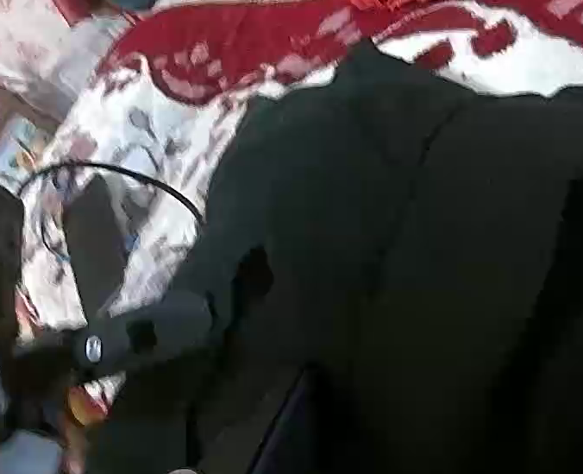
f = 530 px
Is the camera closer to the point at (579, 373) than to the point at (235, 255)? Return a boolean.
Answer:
true
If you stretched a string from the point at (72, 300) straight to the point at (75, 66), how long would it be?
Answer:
1187 millimeters
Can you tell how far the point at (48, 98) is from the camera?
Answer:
1546 millimeters
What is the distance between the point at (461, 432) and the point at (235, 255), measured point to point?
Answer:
88 millimeters
